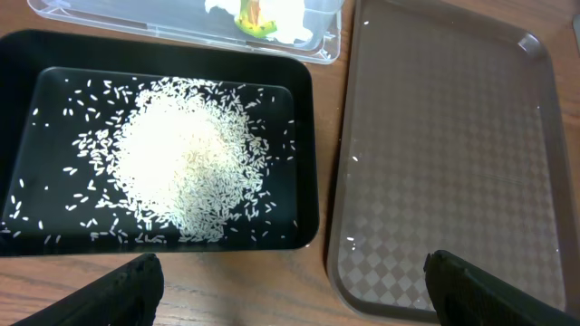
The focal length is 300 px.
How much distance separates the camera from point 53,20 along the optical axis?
29.6cm

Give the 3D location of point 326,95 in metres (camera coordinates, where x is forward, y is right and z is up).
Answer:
(0.340, 0.040, 0.079)

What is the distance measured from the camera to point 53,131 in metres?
0.266

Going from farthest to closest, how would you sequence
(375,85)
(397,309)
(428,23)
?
(428,23) > (375,85) > (397,309)

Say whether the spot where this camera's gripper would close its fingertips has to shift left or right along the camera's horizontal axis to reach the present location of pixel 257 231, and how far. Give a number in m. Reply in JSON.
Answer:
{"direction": "left", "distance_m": 0.031}

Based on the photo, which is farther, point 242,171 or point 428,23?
point 428,23

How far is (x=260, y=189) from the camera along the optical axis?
29.1 cm

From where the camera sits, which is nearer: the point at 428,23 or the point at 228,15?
the point at 228,15

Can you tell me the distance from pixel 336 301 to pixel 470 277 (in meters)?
0.232

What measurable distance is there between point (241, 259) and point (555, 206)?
0.387 m

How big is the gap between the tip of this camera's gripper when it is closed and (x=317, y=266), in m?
0.202

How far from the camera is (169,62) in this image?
11.45 inches

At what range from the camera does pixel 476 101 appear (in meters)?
0.384

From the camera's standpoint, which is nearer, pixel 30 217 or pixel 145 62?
pixel 30 217

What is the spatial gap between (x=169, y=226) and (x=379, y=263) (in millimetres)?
205

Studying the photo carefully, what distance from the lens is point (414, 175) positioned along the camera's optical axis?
33.3cm

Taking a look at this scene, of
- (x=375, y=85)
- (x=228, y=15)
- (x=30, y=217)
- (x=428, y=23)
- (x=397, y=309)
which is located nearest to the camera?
(x=30, y=217)

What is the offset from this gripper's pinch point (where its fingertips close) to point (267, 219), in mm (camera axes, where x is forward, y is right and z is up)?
(189, -22, -20)

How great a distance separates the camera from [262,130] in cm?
30.9

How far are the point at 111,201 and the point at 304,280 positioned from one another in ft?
0.624

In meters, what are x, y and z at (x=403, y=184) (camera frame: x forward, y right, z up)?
(0.327, 0.124, -0.023)

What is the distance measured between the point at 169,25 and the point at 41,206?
21.4 cm

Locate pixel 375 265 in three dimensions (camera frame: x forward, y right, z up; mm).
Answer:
(294, 84, -102)

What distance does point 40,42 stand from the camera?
0.854ft

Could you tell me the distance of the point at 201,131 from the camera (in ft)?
0.964

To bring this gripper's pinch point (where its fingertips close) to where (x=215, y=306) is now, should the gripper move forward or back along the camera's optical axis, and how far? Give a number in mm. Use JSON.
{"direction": "forward", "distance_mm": 162}

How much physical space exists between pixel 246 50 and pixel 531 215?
39.1 cm
